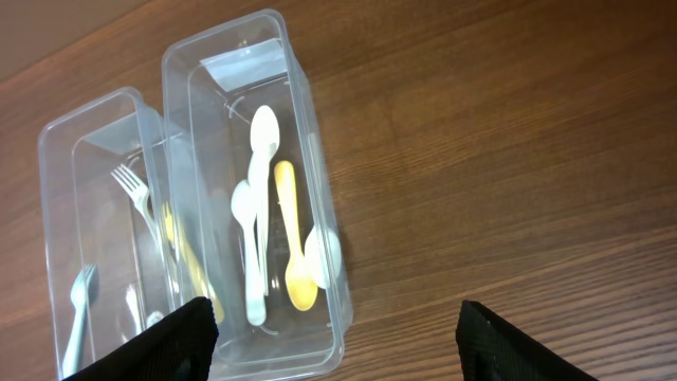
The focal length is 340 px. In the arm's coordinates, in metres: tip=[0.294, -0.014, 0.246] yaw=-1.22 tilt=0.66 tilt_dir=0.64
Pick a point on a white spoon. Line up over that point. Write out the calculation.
White spoon: pixel (243, 206)
Where the gripper would land: (393, 275)
Gap right in the picture ~ -0.165 m
Gap up in the picture ~ 0.073 m
Picture right, in the arm's axes = (cos(yaw), sin(yaw)) = (cos(-1.22), sin(-1.22)) = (0.344, -0.939)
Picture up, in the arm's axes = (-sin(yaw), cos(yaw)) = (0.939, 0.344)
Move = gap right * picture right + gap up * picture up = -0.165 * (0.344, -0.939) + 0.073 * (0.939, 0.344) = (0.012, 0.180) m
Goal = tip + move = (0.294, -0.014) + (0.012, 0.180) = (0.306, 0.166) m
Length of the move = sqrt(0.012**2 + 0.180**2) = 0.180 m
Lined up to begin with (within 0.02 m)? 0.180 >= 0.02, so no
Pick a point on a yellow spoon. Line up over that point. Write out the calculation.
Yellow spoon: pixel (302, 287)
Where the gripper would land: (393, 275)
Gap right in the picture ~ -0.091 m
Gap up in the picture ~ -0.013 m
Picture right, in the arm's axes = (cos(yaw), sin(yaw)) = (cos(-1.22), sin(-1.22)) = (0.344, -0.939)
Picture up, in the arm's axes = (-sin(yaw), cos(yaw)) = (0.939, 0.344)
Move = gap right * picture right + gap up * picture up = -0.091 * (0.344, -0.939) + (-0.013) * (0.939, 0.344) = (-0.044, 0.081) m
Goal = tip + move = (0.294, -0.014) + (-0.044, 0.081) = (0.250, 0.067) m
Length of the move = sqrt((-0.044)**2 + 0.081**2) = 0.092 m
Lined up to begin with (within 0.02 m)? 0.092 >= 0.02, so no
